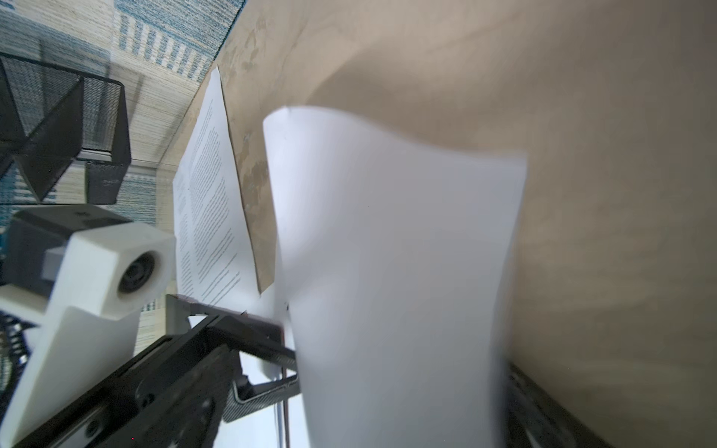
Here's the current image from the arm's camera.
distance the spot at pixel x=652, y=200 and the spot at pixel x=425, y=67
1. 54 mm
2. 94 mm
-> 2.
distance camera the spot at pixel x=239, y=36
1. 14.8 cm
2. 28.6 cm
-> 2.
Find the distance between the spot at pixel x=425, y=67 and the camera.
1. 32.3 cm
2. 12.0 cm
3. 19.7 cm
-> 2.
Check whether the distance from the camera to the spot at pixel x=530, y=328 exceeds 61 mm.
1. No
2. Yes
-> 2.
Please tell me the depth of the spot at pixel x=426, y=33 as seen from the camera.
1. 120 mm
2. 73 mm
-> 1.
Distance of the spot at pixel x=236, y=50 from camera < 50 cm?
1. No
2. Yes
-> 2.
